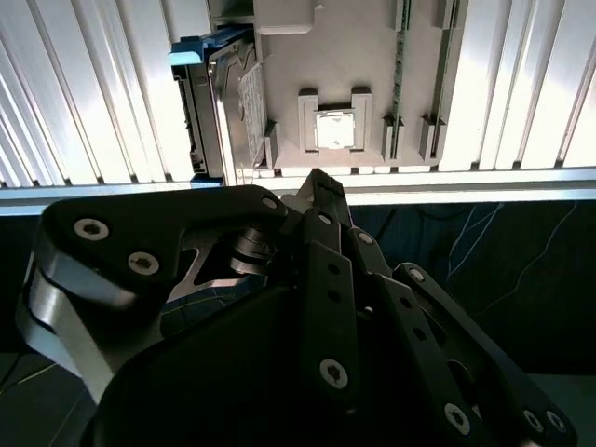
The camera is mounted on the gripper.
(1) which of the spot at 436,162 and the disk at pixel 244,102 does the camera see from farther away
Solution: The spot at 436,162.
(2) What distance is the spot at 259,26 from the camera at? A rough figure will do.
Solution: ~184 mm.
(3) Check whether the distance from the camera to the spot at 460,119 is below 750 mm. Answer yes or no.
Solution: Yes.
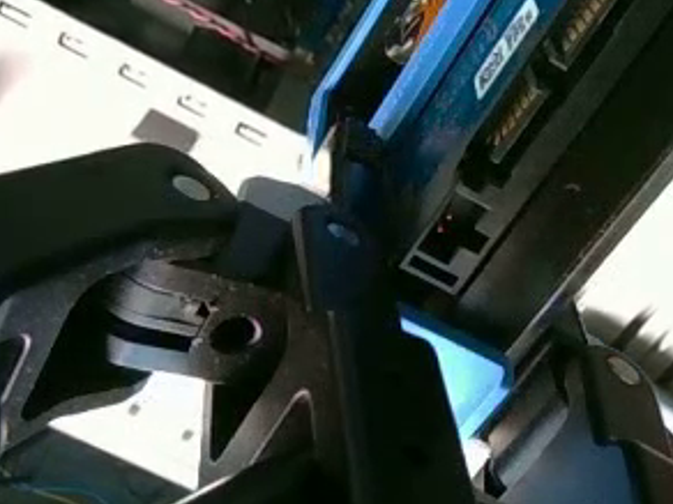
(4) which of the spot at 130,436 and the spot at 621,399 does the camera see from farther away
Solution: The spot at 130,436.
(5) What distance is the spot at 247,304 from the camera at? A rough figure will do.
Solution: ~113 mm.
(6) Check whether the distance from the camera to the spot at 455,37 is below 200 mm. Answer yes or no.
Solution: Yes.
